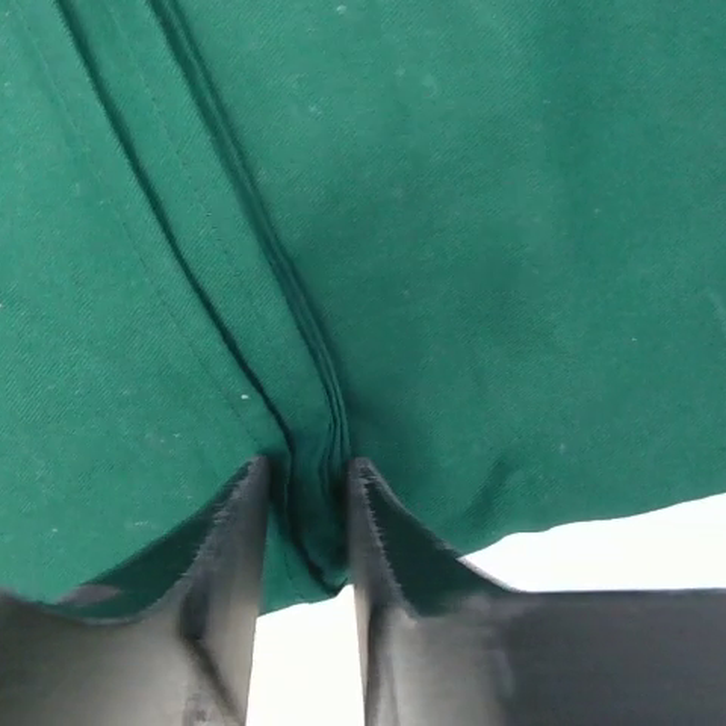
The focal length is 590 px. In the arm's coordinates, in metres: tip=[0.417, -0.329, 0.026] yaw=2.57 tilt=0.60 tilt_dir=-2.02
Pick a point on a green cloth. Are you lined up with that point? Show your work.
Green cloth: at (167, 238)
Spot straight below the gripper: (310, 465)
Offset right in the image ≈ -0.029 m
Offset up in the image ≈ 0.056 m
Image right, in the arm's axes = (cos(yaw), sin(yaw)) = (cos(2.57), sin(2.57)) = (-0.841, 0.541)
Image up, in the arm's axes = (-sin(yaw), cos(yaw)) = (-0.541, -0.841)
Move = offset right × image right + offset up × image up = -0.029 × (-0.841, 0.541) + 0.056 × (-0.541, -0.841) = (-0.006, -0.063) m
New position = tip + move = (0.417, -0.329) + (-0.006, -0.063) = (0.411, -0.392) m
Distance to move = √((-0.006)² + (-0.063)²) = 0.063 m
Lined up (within 0.02 m)? 0.063 ≥ 0.02, so no
